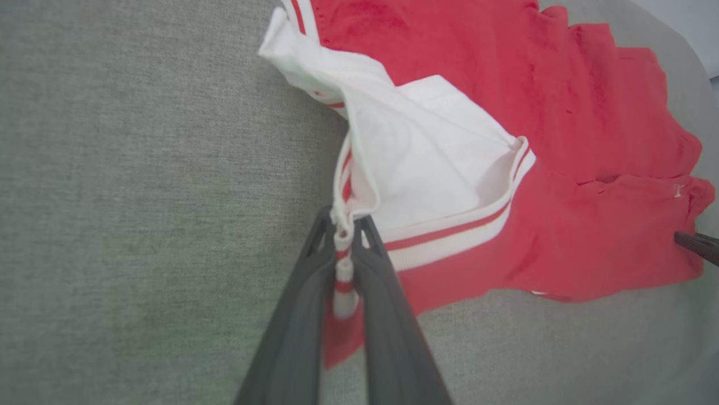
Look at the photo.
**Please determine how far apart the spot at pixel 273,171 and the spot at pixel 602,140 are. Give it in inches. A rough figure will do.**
11

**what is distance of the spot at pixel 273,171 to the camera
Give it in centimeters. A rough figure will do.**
14

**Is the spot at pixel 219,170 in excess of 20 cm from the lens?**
No.

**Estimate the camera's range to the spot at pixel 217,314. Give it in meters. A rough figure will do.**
0.12

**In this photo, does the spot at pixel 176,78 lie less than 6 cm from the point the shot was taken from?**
No.

